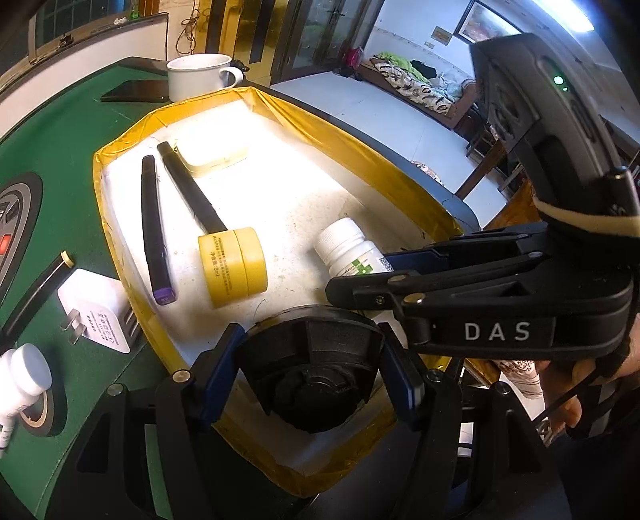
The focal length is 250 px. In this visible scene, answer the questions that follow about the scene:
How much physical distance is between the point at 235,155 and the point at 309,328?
17.5cm

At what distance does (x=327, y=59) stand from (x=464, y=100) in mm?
2025

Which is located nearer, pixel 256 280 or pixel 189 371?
pixel 189 371

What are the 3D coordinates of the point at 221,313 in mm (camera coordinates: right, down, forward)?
(-53, 30, 141)

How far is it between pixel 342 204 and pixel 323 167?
0.05m

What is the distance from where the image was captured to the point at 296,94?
204.8cm

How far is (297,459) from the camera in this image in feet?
0.35

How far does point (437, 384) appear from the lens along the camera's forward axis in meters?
0.07

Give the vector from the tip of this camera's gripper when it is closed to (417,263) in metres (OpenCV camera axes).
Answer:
(0.066, -0.035, 0.008)

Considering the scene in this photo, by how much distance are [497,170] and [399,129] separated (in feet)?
5.99

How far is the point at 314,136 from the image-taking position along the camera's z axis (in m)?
0.21

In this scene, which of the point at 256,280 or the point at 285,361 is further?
the point at 256,280

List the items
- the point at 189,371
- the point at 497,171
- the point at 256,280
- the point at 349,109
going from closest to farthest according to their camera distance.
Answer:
the point at 189,371 < the point at 256,280 < the point at 349,109 < the point at 497,171

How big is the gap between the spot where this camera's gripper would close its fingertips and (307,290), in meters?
0.04

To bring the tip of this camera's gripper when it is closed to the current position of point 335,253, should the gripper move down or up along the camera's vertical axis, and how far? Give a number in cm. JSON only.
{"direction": "up", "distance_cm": 4.0}

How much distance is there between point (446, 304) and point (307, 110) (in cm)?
33.7

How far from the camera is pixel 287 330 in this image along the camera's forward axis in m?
0.09

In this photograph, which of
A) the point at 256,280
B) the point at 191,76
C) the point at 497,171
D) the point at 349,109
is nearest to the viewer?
the point at 256,280

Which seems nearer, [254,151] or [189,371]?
[189,371]

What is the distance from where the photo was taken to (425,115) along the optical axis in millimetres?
2831

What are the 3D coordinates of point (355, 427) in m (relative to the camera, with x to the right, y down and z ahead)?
(0.028, 0.097, 0.121)

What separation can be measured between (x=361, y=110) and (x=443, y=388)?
2772 millimetres

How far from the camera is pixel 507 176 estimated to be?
2.47 metres

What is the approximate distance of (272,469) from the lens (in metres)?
0.08

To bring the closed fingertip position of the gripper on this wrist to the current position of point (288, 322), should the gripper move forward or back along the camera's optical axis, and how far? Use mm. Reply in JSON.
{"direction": "back", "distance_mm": 37}

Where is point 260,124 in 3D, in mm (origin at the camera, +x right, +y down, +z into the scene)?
(-52, -153, 238)

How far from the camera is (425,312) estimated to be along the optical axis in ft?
0.21
